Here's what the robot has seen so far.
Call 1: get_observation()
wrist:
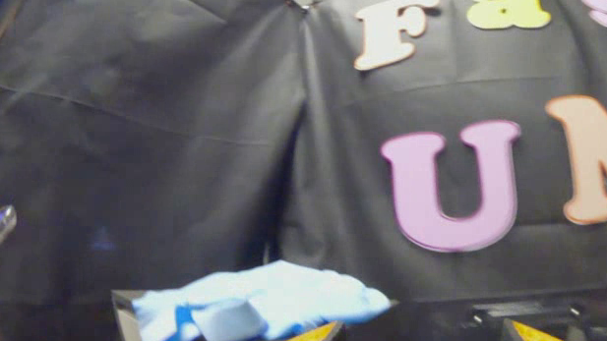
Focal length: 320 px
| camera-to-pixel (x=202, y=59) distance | 28.0 inches. |
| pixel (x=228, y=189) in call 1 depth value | 28.3 inches. |
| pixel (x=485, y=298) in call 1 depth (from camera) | 14.7 inches. |
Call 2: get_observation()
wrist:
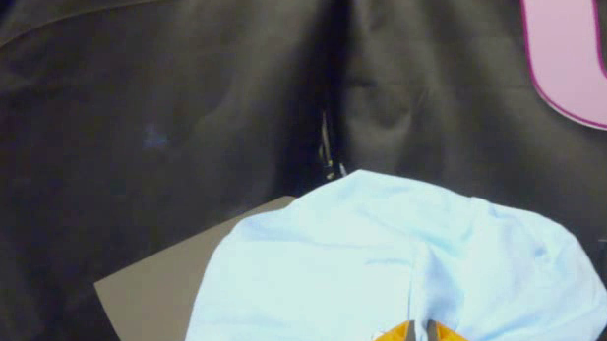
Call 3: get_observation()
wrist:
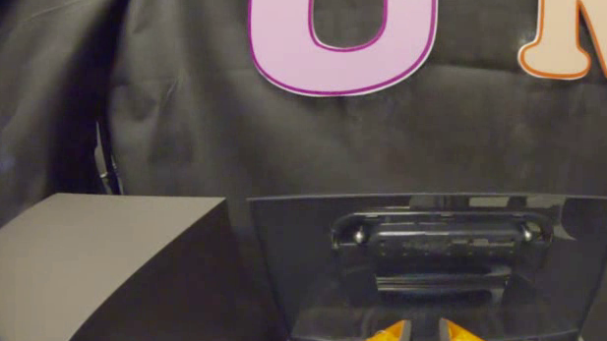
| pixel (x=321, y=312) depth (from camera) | 13.8 inches. |
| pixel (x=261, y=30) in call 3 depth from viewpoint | 17.0 inches. |
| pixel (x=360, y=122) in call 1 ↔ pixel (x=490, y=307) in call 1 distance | 22.1 inches. |
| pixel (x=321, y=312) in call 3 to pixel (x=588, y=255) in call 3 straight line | 12.3 inches. |
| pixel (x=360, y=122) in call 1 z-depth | 30.5 inches. |
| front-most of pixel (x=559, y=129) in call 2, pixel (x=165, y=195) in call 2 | Pixel (x=559, y=129) in call 2. |
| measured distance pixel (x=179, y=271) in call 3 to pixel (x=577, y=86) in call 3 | 20.7 inches. |
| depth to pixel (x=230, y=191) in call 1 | 28.3 inches. |
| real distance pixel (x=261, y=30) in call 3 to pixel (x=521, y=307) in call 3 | 21.1 inches. |
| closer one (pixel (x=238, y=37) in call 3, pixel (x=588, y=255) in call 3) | Pixel (x=588, y=255) in call 3. |
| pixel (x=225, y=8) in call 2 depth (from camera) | 15.2 inches. |
